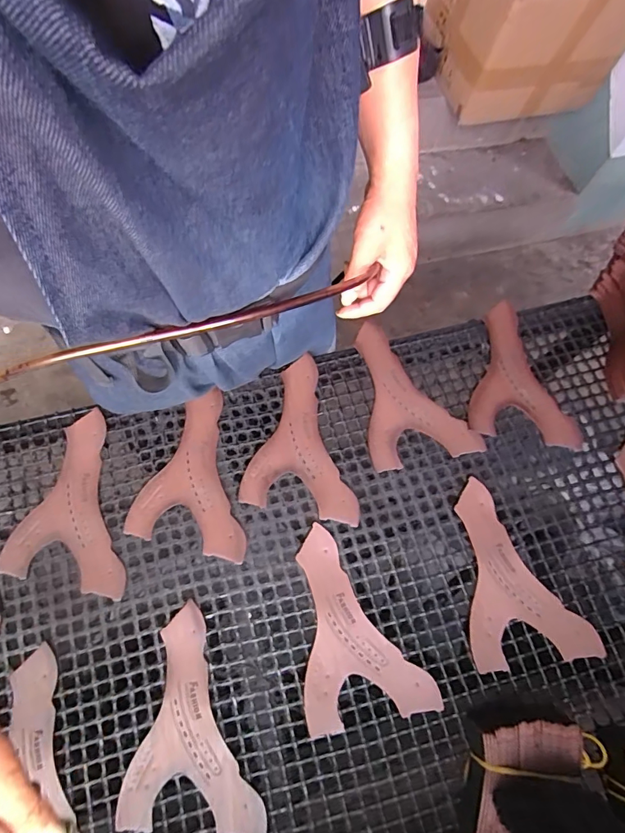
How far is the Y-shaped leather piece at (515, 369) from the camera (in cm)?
58.9
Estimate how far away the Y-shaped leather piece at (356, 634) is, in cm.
48.4
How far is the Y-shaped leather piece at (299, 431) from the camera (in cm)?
55.2
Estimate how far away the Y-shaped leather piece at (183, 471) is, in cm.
53.6
